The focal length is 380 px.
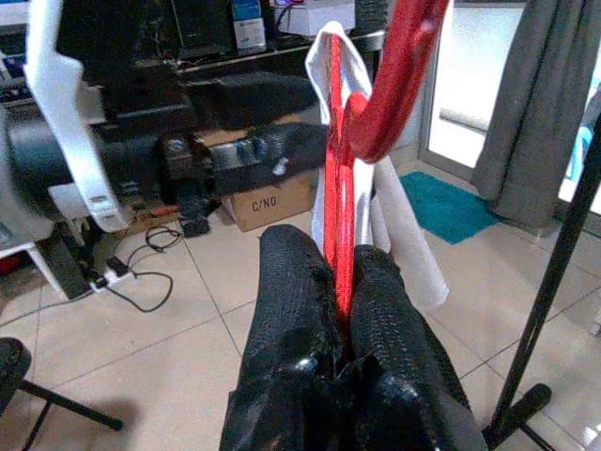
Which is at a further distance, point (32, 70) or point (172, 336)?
point (172, 336)

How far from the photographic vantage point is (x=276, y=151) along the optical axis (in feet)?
0.570

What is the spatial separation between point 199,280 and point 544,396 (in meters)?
1.024

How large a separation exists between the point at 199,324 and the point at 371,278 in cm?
113.4

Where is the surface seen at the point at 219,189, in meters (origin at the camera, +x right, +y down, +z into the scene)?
(-0.039, -0.015, 0.174)

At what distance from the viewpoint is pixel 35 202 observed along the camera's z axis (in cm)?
14.6

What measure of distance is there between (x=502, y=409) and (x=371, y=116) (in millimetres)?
923

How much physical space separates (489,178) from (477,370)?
69.7 cm

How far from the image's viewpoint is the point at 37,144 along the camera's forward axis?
0.137 meters

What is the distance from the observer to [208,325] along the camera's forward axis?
1116 mm

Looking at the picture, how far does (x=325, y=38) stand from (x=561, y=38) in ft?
3.940

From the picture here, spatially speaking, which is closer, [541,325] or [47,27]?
[47,27]

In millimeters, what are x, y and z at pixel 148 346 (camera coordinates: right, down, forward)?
(-443, 358, 1077)

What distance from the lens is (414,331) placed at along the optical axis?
0.063 metres

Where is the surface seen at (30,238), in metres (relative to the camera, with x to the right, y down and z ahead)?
(-0.113, 0.007, 0.155)

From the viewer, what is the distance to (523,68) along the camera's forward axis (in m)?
1.118

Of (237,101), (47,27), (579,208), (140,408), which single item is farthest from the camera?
(140,408)

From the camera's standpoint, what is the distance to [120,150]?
0.480 feet

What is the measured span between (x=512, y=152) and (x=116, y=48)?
1383 mm

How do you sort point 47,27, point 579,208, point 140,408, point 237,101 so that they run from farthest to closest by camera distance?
point 140,408 > point 579,208 > point 237,101 > point 47,27

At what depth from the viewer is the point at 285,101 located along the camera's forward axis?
0.621ft

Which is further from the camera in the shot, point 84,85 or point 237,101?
point 237,101

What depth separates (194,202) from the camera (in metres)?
0.172
